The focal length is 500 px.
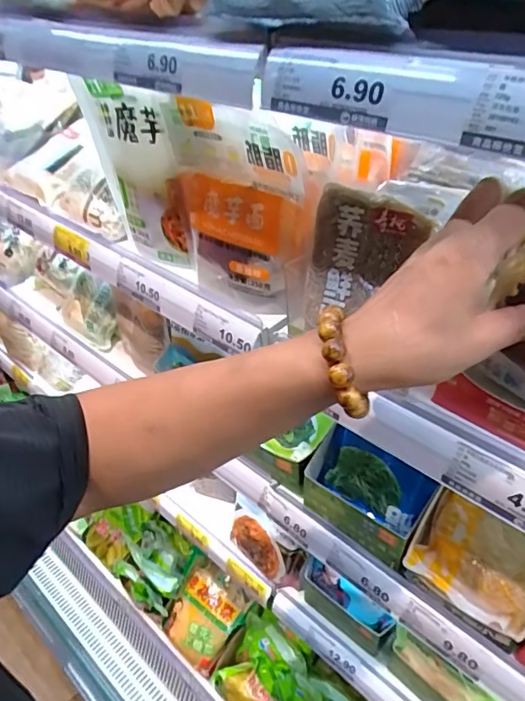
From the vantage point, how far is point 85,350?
91.3 centimetres

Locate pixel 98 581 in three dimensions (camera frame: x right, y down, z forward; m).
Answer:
(-0.389, 0.547, 1.182)

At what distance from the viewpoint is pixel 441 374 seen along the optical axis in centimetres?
29.5

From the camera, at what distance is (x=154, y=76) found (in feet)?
1.320

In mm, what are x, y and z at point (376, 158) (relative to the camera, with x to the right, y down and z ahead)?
(119, -201, 523)

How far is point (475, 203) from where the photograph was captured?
0.310 m

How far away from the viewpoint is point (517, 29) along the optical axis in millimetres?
245

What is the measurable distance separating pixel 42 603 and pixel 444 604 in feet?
3.497

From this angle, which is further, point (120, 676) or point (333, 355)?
point (120, 676)

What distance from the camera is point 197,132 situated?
0.475 meters

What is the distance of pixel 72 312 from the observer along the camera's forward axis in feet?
3.058

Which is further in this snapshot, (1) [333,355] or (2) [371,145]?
(2) [371,145]

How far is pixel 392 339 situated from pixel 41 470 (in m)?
0.232

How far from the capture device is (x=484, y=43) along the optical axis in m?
0.253

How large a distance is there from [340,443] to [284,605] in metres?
0.384

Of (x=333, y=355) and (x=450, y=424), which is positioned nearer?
(x=333, y=355)

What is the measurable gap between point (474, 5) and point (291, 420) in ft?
0.821

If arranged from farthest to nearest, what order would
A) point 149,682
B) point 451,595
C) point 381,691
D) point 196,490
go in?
point 149,682 → point 196,490 → point 381,691 → point 451,595

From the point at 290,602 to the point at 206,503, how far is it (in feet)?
0.821

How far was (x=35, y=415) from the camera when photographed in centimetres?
34.5

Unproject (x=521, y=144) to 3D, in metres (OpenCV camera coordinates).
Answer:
(0.129, -0.102, 0.249)

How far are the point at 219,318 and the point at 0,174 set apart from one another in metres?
0.578

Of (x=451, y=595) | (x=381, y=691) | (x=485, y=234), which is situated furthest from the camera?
(x=381, y=691)
